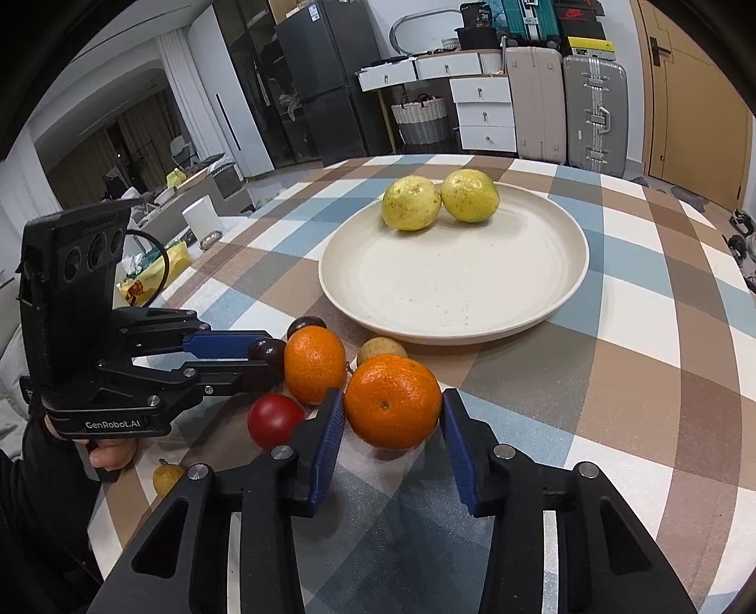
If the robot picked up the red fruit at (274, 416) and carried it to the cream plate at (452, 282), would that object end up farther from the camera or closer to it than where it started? farther
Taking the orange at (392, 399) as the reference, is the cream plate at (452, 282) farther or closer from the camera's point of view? farther
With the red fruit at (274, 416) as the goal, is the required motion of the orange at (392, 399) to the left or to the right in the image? left
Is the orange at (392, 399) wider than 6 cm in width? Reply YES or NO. NO
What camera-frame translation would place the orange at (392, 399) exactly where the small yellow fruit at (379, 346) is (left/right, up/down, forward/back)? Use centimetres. left: 0.6, up: 1.8, forward: 3.8
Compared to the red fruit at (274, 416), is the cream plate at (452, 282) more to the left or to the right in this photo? right
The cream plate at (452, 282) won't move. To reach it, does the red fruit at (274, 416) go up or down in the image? up
